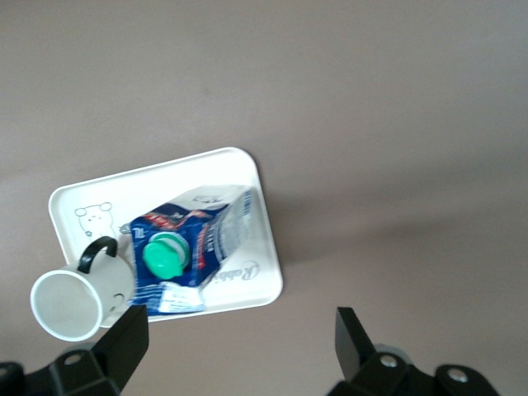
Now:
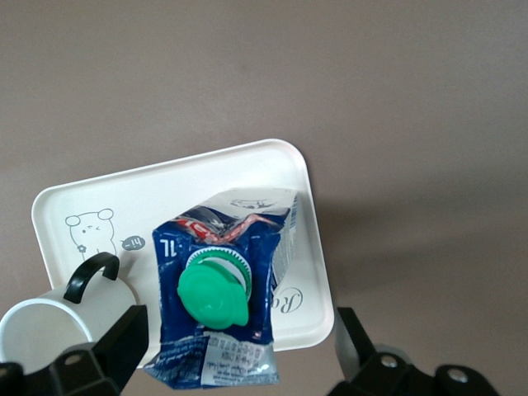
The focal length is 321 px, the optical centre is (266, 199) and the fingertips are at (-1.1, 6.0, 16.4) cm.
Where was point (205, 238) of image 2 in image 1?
[162, 226]
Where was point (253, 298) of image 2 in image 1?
[190, 261]
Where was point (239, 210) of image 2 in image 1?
[196, 205]
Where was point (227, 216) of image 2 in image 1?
[185, 210]
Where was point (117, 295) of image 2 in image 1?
[117, 268]
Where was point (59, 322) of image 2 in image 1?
[74, 287]
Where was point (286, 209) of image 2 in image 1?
[224, 205]
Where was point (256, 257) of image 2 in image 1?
[191, 237]
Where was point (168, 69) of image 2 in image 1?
[148, 93]
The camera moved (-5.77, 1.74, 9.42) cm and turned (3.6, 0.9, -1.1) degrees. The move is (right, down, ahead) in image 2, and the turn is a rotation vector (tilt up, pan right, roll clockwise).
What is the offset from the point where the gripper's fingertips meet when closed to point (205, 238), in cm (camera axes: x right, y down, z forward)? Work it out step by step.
Same point in image 1: (162, 226)
Lens distortion: small
Corrected for the turn = (162, 226) rotated by (-3.6, -0.9, 1.1) degrees = (155, 245)
Shift in x = 155 - 205 = -50 px
Pixels from centre = 155 - 266 = -111 px
Depth = (focal length * move right - pixels from centre * move ahead) / shift = (321 * (-5.77) - (-111) * 9.42) / (-50) = (-1852.17 - (-1045.62)) / (-50) = -806.55 / (-50) = 16.1 cm
Right of the camera = (x - centre x) * depth / focal length = (205 - 266) * 16.1 / 321 = -3.1 cm
Down from the camera = (y - centre y) * depth / focal length = (238 - 199) * 16.1 / 321 = 2.0 cm
Offset = (right, down, depth) - fingertips = (-3.1, 2.0, 16.1) - (-1.1, 6.0, 16.4) = (-2.0, -4.0, -0.3) cm
Between the fingers? no
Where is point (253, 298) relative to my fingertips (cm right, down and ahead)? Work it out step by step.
Same point in image 1: (190, 261)
Lens distortion: small
Corrected for the turn = (190, 261) rotated by (-3.6, -0.9, 1.1) degrees = (182, 281)
Shift in x = 182 - 253 = -71 px
Pixels from centre = 182 - 266 = -84 px
Depth = (focal length * move right - pixels from centre * move ahead) / shift = (321 * (-5.77) - (-84) * 9.42) / (-71) = (-1852.17 - (-791.28)) / (-71) = -1060.89 / (-71) = 14.9 cm
Right of the camera = (x - centre x) * depth / focal length = (253 - 266) * 14.9 / 321 = -0.6 cm
Down from the camera = (y - centre y) * depth / focal length = (298 - 199) * 14.9 / 321 = 4.6 cm
Offset = (right, down, depth) - fingertips = (-0.6, 4.6, 14.9) - (-1.1, 6.0, 16.4) = (0.5, -1.4, -1.5) cm
Between the fingers? maybe
